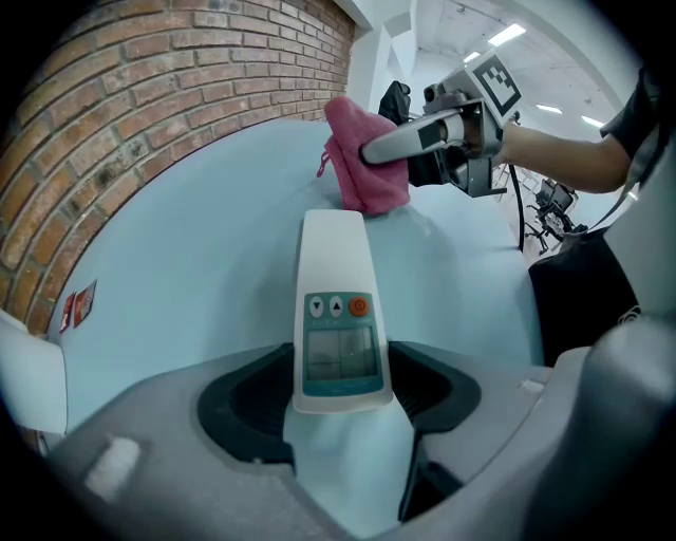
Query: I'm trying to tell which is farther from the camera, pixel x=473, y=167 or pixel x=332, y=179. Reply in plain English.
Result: Pixel x=332, y=179, it's more distant.
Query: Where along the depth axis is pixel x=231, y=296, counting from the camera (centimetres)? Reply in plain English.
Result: The camera is 10.9 centimeters from pixel x=231, y=296.
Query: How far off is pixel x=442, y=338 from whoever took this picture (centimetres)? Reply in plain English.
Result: 10.8 centimeters or so.
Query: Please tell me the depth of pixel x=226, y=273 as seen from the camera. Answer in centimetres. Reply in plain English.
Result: Maybe 11.8 centimeters.
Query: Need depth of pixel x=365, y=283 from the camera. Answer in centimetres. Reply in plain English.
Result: 11.1 centimeters, roughly.
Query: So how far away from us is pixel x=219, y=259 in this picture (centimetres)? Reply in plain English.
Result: Depth: 12.4 centimeters.
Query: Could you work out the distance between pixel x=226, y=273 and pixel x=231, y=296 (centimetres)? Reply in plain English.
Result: About 2.4 centimeters, straight-line.
